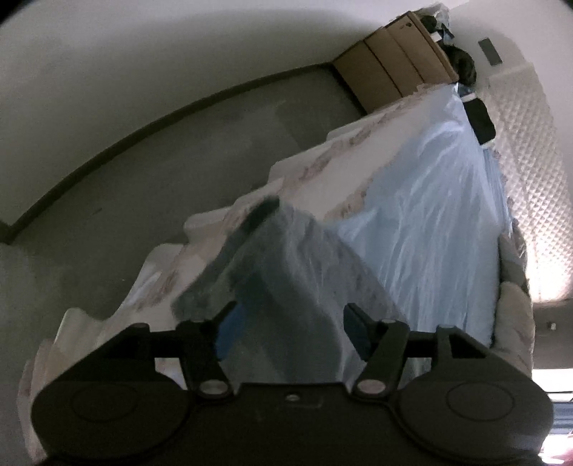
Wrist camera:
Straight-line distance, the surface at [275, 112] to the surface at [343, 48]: 20.8 inches.
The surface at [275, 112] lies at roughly 39.5 inches from the camera.
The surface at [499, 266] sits 35.2 inches from the camera.
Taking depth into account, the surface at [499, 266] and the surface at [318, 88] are 47.1 inches apart.
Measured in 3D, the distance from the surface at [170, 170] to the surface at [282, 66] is 23.9 inches.
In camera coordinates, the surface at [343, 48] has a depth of 40.2 inches.
